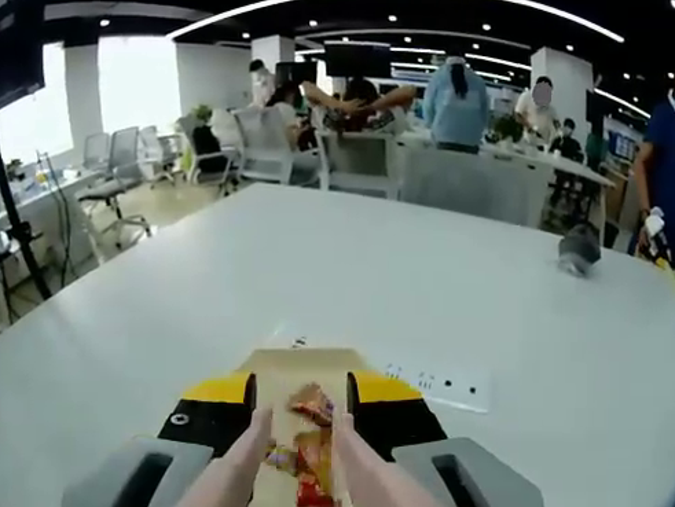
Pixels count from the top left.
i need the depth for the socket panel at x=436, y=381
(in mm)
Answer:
317 mm
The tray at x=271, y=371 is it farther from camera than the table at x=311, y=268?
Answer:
No
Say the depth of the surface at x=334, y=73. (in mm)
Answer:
2268 mm
